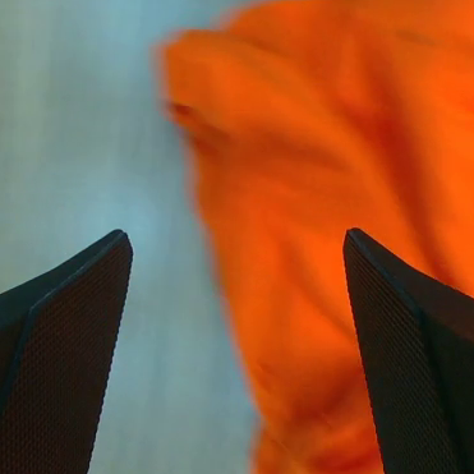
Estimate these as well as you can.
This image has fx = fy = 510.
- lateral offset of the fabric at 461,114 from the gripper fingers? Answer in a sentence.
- I need to move sideways to line up with the fabric, and the move is 99mm to the right.
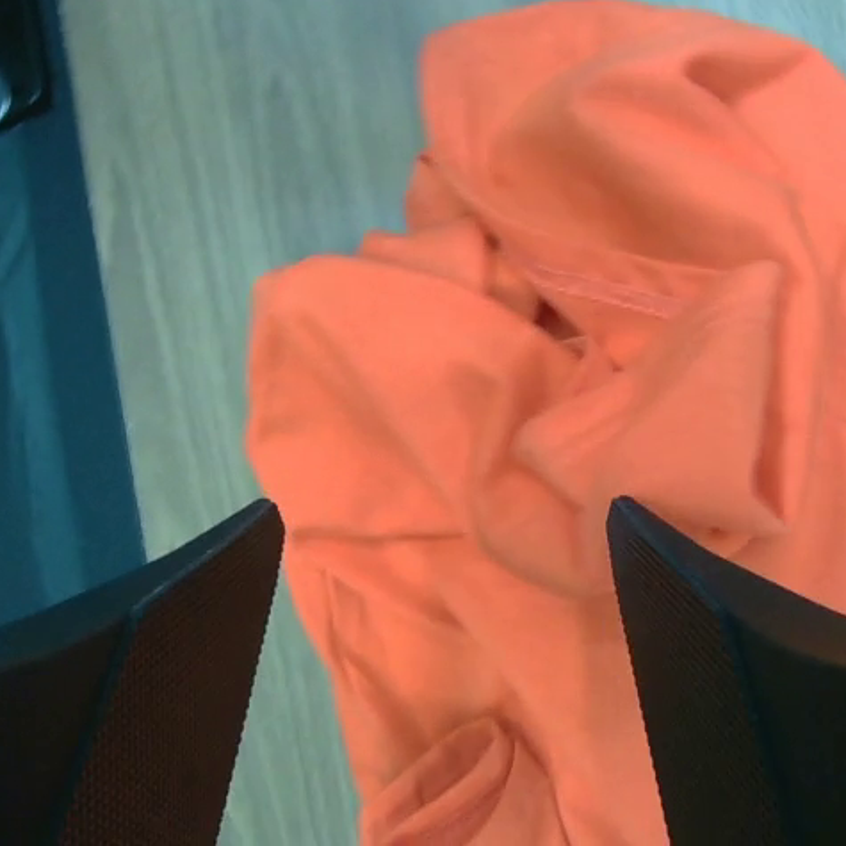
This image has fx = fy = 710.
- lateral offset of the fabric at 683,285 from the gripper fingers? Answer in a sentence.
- I need to move sideways to line up with the fabric at 683,285, and the move is 74mm to the right.
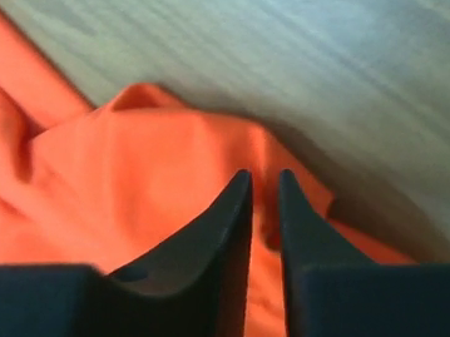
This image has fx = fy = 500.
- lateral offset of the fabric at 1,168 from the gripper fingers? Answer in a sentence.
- I need to move sideways to line up with the fabric, and the move is 131mm to the left.
